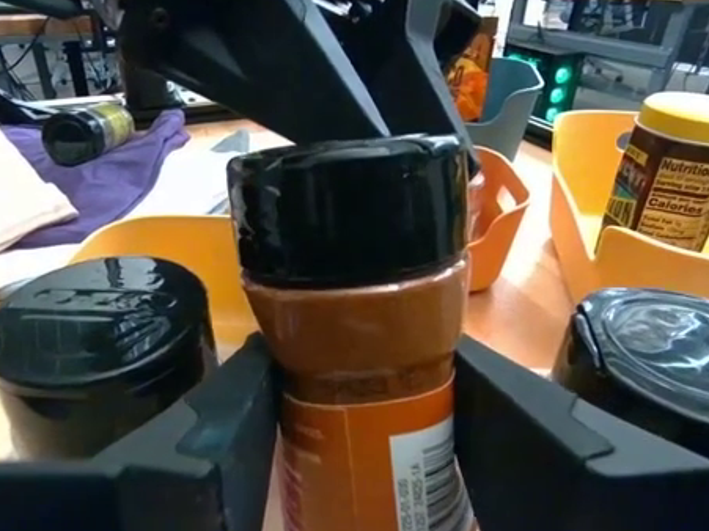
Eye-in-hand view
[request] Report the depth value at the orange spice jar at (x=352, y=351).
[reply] approximately 3.4 in
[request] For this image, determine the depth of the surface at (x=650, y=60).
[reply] approximately 123.8 in
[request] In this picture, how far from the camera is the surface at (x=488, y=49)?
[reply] approximately 17.5 in
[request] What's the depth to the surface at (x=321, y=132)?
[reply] approximately 4.6 in
